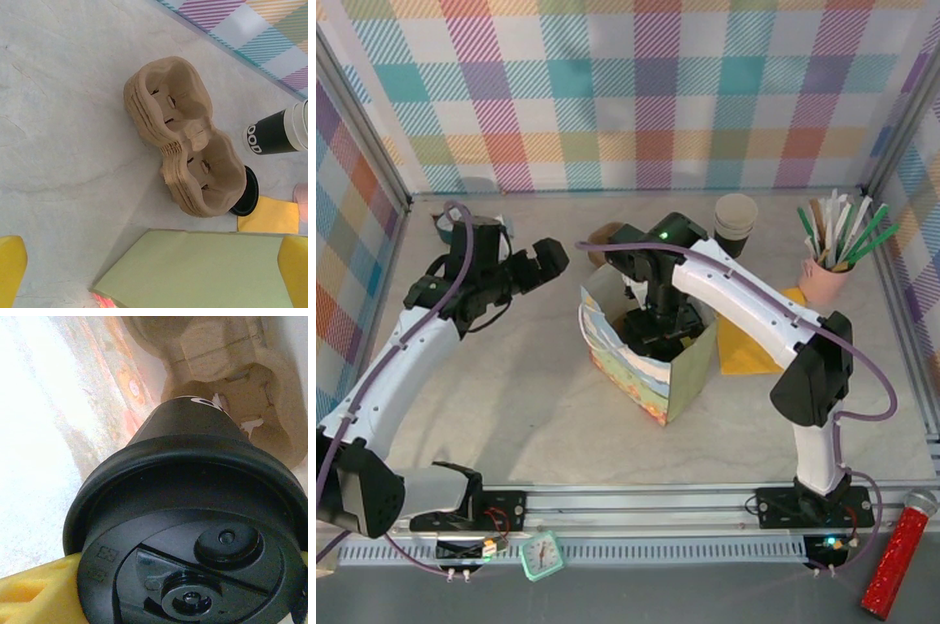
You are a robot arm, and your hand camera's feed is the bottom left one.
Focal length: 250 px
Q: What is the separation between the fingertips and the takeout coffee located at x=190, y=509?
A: Roughly 0.041m.
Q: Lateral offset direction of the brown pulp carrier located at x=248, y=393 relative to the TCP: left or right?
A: Easy: right.
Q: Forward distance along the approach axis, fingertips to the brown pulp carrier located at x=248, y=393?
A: Approx. 0.132m.
